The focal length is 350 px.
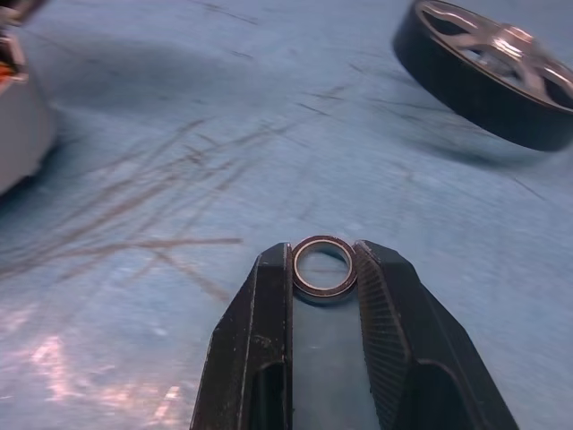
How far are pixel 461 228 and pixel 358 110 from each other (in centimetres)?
7.2

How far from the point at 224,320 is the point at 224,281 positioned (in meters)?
0.035

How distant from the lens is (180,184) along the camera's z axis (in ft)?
0.426

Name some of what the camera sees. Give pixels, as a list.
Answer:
- small thin metal ring (324, 265)

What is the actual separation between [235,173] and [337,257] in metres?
0.051

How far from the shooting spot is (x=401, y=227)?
119 millimetres

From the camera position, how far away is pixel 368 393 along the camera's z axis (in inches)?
3.39

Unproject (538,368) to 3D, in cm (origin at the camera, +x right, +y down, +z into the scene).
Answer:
(6.7, 4.0, 9.0)

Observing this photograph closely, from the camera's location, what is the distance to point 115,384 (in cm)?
8.7

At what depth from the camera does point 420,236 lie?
117 millimetres

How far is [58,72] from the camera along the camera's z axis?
0.177 metres

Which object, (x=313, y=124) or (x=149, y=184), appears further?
(x=313, y=124)

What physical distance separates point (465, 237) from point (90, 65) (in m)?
0.192

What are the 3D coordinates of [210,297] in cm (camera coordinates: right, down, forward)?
(-2.0, 2.4, 10.2)

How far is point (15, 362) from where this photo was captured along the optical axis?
3.52 inches

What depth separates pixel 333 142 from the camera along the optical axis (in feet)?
0.481

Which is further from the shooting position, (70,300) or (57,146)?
(57,146)

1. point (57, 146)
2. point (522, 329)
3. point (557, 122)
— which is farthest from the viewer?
point (57, 146)
